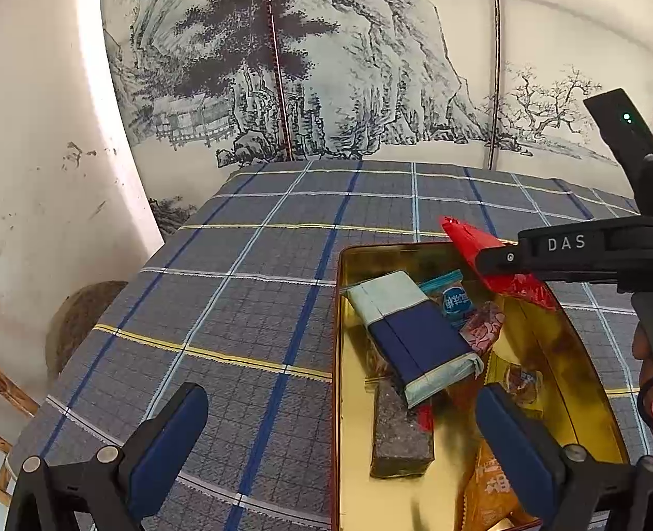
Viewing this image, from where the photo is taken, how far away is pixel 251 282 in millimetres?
336

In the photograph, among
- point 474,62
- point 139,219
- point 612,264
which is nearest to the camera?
point 612,264

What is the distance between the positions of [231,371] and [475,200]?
422 millimetres

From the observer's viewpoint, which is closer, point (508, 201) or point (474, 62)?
point (508, 201)

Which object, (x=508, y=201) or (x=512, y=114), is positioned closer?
(x=508, y=201)

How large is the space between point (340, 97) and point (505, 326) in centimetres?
60.9

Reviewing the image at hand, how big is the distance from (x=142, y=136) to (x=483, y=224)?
2.898 ft

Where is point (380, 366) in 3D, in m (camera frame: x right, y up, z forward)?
(0.039, -0.072, 0.218)

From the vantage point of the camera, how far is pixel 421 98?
2.052ft

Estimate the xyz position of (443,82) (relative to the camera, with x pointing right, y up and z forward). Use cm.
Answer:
(25.2, 41.5, 59.3)

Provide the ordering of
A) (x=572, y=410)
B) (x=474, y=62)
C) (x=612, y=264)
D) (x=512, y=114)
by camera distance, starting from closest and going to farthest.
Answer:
1. (x=612, y=264)
2. (x=572, y=410)
3. (x=474, y=62)
4. (x=512, y=114)

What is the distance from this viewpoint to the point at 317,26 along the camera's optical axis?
55.2cm

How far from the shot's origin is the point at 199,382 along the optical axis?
0.237 meters

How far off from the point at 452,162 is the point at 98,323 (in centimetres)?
76.6

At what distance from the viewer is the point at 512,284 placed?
0.187m

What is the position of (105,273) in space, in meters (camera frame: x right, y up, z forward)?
(-0.692, -0.007, 0.822)

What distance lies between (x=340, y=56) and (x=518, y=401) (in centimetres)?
70.2

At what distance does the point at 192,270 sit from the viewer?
1.210 feet

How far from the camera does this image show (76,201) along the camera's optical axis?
69.1 centimetres

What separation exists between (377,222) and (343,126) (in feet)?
1.286

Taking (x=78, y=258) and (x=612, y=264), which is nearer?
(x=612, y=264)

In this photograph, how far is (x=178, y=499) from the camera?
15.5cm

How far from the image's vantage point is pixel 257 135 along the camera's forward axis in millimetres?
733
